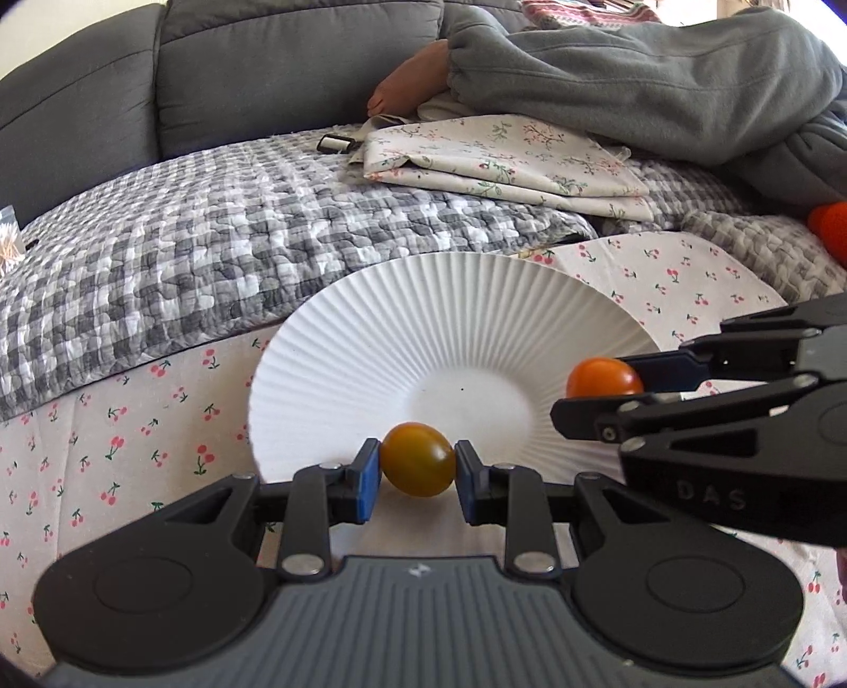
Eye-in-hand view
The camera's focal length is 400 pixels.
Turning the camera which way, left or right, would fail to move the cherry-print cloth at pixel (101,457) toward the centre of the frame?
=> right
Nudging the cherry-print cloth at pixel (101,457) so it sits further from the image's vertical centre line means moving it which way, left or right?
=> left
